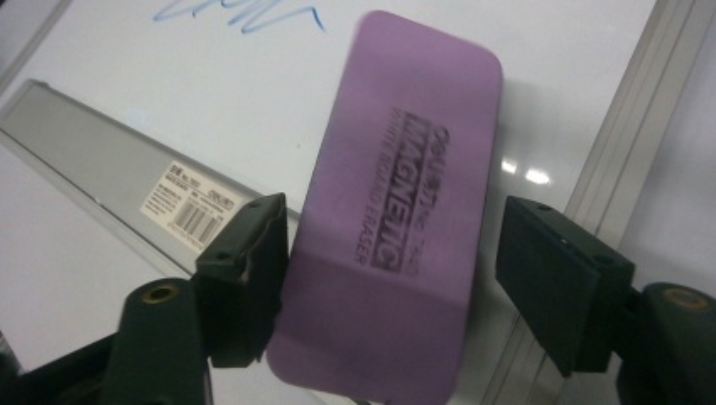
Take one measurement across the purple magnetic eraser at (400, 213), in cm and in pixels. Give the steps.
Real size ≈ 4.4 cm
Edge pixels: (310, 191), (479, 232)
Size in the image = √((479 − 310)² + (232 − 191)²) = 174 px
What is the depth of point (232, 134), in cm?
19.1
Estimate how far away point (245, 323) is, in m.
0.069
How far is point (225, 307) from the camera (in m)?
0.068
